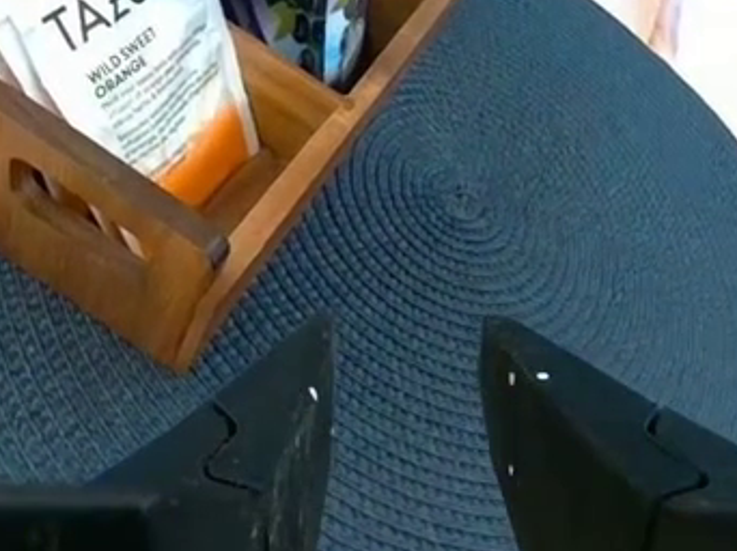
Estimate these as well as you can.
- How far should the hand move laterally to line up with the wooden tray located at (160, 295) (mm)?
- left: 51 millimetres
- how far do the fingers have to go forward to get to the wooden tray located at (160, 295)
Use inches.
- 2.4 inches
